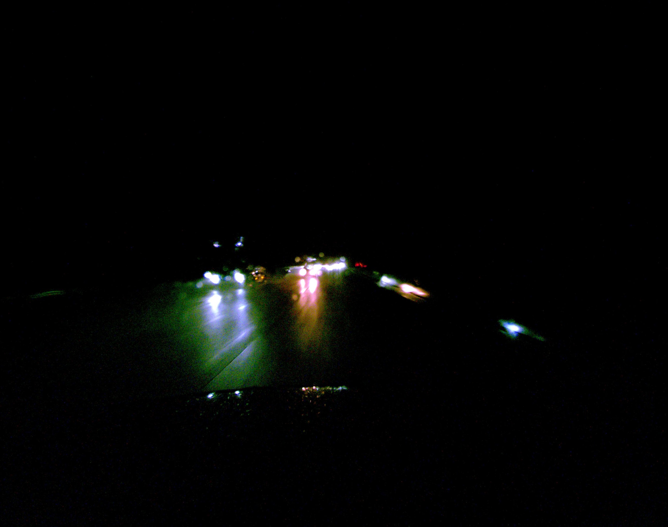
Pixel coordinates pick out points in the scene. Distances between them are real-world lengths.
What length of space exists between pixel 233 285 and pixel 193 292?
2.58 m

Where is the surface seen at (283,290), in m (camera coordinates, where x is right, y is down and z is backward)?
(-3.50, 1.63, -15.82)

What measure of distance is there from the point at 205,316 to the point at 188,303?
400 cm

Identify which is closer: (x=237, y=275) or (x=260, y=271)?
(x=237, y=275)

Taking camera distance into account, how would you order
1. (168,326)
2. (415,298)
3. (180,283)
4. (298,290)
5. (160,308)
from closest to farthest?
1. (168,326)
2. (415,298)
3. (160,308)
4. (298,290)
5. (180,283)

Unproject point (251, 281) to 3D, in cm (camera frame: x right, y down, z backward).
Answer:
(-658, 124, -1841)

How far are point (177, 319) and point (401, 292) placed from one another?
8.87 meters

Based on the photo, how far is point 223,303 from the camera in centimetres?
1084

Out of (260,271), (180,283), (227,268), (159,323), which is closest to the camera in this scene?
(159,323)

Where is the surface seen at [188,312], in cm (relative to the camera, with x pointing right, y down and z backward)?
(-558, 177, -892)

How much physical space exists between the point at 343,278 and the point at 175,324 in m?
20.1

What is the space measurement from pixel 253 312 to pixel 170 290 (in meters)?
13.6

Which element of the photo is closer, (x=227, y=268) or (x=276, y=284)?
(x=227, y=268)

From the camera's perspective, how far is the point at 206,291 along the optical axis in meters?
16.2

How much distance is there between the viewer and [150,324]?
23.7 ft

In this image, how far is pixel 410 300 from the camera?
31.0 ft

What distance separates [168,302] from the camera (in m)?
11.6

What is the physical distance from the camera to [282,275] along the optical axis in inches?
1118

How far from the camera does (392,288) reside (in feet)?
41.5

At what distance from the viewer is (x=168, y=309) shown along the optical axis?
9.84 metres

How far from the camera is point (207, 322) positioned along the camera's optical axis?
286 inches

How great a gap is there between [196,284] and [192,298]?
1027 cm

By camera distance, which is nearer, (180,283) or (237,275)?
(237,275)
